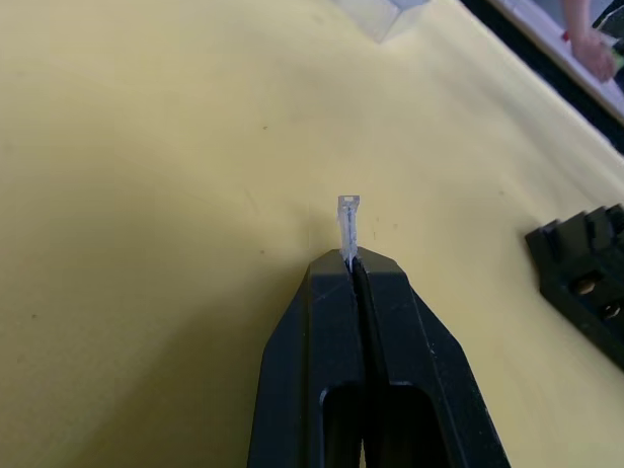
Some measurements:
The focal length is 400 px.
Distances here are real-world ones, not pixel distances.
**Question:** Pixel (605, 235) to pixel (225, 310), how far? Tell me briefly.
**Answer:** Straight line: 6.2 inches.

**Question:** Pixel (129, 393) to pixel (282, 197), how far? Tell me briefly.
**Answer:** Straight line: 2.6 inches.

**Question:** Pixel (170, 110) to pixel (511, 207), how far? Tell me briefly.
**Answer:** Straight line: 6.6 inches.

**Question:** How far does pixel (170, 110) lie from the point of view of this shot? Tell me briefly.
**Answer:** Estimated at 4.7 inches.

